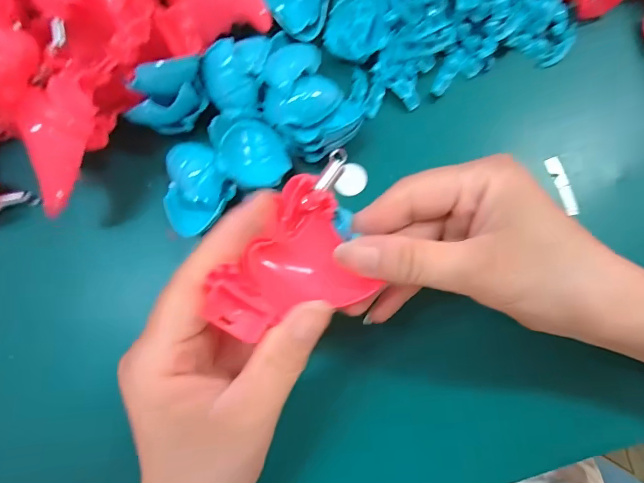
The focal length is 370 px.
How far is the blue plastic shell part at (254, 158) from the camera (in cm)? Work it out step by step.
Opposite edges: (217, 159), (291, 159)
Physical size ≈ 4.3 cm
Size in the image = 291 − 217 = 74 px
Depth = focal length × physical size / size in the image = 370 × 4.3 / 74 = 21.5 cm
